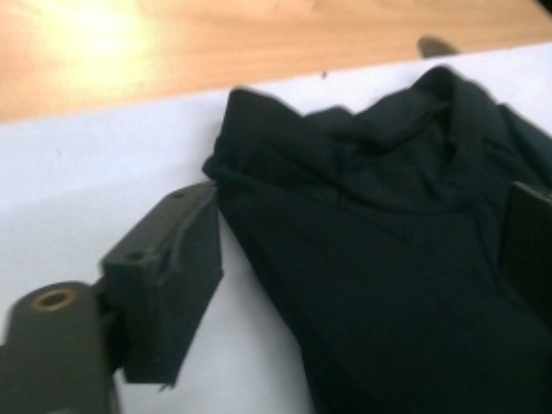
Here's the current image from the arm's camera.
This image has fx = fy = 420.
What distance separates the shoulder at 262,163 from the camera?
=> 15.5 centimeters or so.
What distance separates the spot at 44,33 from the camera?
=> 20.4 centimeters or so.
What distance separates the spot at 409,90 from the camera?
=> 22.4 centimeters or so.
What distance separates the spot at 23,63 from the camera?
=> 19.2 centimeters or so.
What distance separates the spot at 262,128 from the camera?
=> 15.7 centimeters or so.
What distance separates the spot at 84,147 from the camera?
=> 15.4 centimeters or so.
